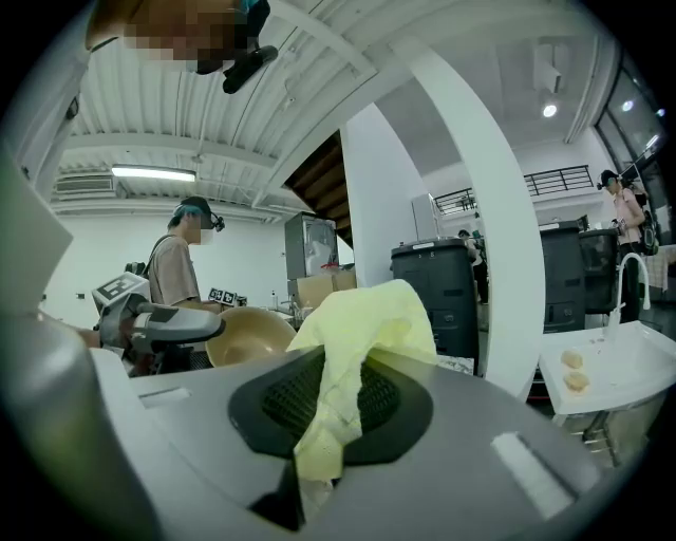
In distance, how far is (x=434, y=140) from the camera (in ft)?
10.979

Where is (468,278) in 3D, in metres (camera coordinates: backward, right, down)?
(-0.794, 0.786, 0.065)

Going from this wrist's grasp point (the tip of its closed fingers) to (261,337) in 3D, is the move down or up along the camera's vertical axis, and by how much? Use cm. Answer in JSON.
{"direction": "down", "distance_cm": 4.5}

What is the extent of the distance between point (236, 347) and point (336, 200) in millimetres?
2512

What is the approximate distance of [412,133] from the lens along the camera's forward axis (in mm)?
3270

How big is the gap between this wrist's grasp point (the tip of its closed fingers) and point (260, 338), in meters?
0.142

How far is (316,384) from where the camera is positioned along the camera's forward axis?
0.090 metres

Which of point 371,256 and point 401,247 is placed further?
point 371,256

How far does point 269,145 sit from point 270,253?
229.1 cm

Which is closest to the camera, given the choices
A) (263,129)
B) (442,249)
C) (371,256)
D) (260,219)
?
(442,249)

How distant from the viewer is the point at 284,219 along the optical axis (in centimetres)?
349.2

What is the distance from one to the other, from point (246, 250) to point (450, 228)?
5.812m

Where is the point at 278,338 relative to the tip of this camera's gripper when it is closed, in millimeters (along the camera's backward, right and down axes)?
(-101, -76, 48)

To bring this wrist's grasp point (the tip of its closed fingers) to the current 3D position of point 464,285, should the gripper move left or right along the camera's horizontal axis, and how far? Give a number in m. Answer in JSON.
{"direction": "right", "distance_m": 0.762}

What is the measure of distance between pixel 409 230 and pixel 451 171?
14.020 ft

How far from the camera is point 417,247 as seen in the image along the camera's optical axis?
0.927 m

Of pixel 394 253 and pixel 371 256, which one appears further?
pixel 371 256

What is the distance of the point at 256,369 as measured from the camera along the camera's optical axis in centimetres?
6.5

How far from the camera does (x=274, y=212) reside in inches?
125.42

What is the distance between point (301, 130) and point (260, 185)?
4.366 feet

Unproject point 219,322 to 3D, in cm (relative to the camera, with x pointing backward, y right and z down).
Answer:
(-14.0, -12.4, 5.8)

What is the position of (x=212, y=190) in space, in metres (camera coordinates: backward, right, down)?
(-2.351, -2.307, -1.431)

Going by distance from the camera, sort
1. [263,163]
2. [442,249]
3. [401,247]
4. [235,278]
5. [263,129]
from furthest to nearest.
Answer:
1. [235,278]
2. [263,163]
3. [263,129]
4. [401,247]
5. [442,249]

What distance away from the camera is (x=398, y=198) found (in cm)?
180.5

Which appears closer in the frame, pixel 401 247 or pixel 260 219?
pixel 401 247

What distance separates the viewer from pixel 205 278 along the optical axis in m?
2.520

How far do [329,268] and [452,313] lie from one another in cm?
114.4
